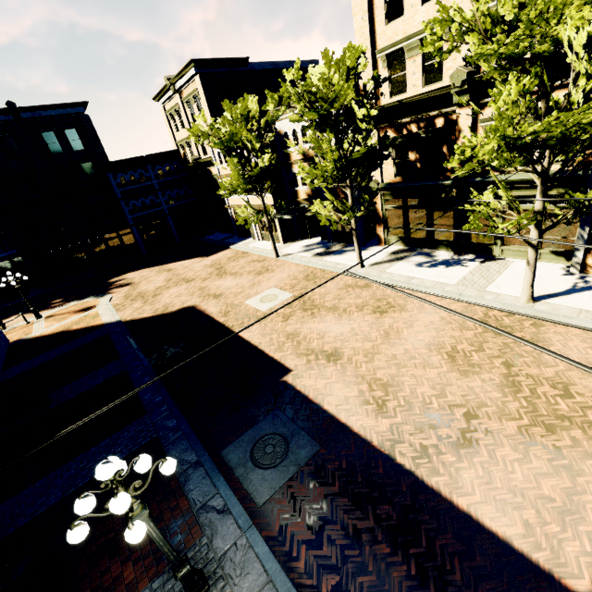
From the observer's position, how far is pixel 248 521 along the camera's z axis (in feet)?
21.2

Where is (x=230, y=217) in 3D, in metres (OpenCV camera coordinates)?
(-6.98, -8.37, 31.70)

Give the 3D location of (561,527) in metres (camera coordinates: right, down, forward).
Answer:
(4.85, 4.23, 5.40)

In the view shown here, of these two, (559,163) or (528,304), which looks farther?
(559,163)

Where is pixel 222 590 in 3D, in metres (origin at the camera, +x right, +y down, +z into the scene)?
(-1.37, 5.47, 5.50)

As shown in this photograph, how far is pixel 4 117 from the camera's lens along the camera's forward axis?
25.3 m

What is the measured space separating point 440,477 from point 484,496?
82 cm

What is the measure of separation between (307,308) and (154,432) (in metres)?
8.21

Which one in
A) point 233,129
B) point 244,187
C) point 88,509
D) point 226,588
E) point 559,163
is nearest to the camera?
point 88,509

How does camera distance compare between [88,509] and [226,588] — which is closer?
[88,509]

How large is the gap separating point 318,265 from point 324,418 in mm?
11969

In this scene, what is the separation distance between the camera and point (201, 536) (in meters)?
6.38

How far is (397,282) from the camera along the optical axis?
48.6 feet

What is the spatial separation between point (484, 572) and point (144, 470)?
5.92 metres

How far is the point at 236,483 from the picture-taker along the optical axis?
743 centimetres

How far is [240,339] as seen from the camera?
44.0 ft

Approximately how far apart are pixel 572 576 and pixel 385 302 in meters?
9.84

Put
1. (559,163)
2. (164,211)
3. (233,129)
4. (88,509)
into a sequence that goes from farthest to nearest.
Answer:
(164,211)
(233,129)
(559,163)
(88,509)

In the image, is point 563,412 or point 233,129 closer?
point 563,412

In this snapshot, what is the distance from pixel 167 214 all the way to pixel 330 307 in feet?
91.7

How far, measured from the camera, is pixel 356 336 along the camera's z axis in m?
11.8

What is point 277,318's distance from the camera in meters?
14.4

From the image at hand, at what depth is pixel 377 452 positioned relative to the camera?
7367 millimetres
